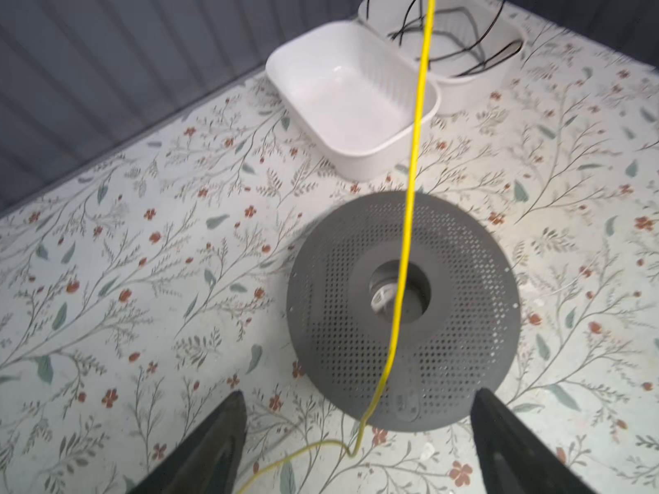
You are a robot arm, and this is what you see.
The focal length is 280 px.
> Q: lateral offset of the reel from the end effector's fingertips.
Right: 79 millimetres.
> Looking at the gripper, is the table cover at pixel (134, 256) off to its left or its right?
Left.
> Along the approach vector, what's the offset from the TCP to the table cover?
254 millimetres.
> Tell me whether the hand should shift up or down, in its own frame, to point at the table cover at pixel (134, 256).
Down.
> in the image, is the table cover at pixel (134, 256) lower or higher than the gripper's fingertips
Higher.
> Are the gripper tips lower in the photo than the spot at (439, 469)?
No.
